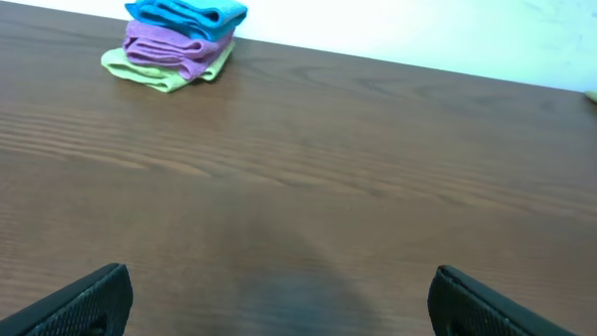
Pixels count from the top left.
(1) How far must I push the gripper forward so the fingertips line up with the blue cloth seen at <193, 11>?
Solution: 36.7 centimetres
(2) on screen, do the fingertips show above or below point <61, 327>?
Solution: above
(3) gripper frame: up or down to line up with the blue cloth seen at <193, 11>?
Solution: up
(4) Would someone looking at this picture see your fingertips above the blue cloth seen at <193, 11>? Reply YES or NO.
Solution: NO
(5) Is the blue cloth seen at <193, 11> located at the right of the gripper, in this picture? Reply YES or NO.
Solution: NO
